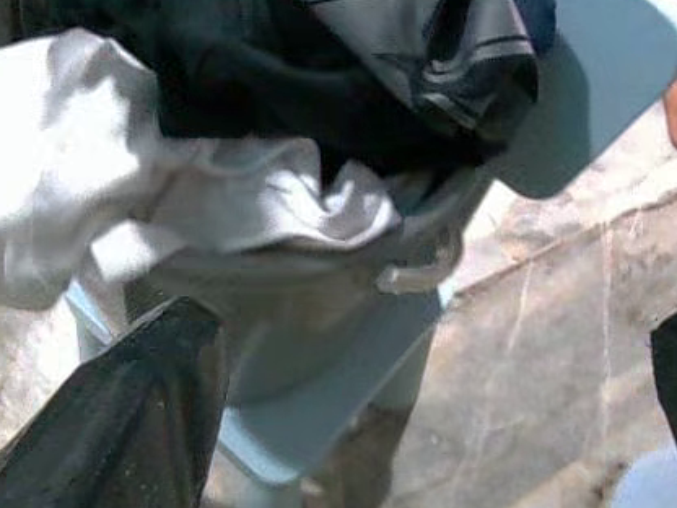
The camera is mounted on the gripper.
**Question:** Check whether the distance from the camera to pixel <88, 162> exceeds 70 cm.
**Answer:** no

**Question:** Of pixel <614, 386> and pixel <222, 349>, which sits deeper in the scene?
**Answer:** The more distant is pixel <614, 386>.

**Question:** Quick one: depth of pixel <559, 424>?
**Answer:** Pixel <559, 424> sits about 96.0 cm away.

**Question:** What distance is there between pixel <88, 162> and pixel <222, 349>?
**Answer:** roughly 24.3 cm

**Question:** How much distance separates the camera from pixel <498, 49>?
**Answer:** 30.4 cm.

**Question:** How far would I have to move to get from pixel <614, 386> to pixel <559, 424> in a straight line?
**Answer:** My estimate is 12.2 cm.

